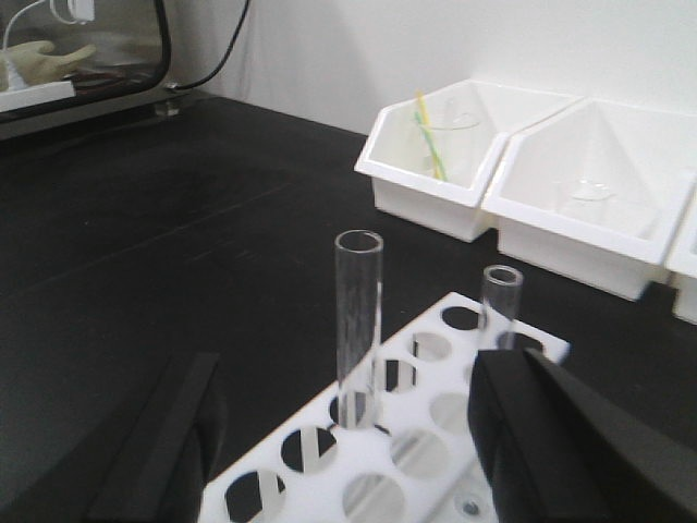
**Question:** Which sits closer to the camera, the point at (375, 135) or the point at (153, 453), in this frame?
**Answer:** The point at (153, 453)

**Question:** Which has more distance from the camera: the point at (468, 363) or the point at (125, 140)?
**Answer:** The point at (125, 140)

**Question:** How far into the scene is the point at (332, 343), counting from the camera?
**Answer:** 45.5 cm

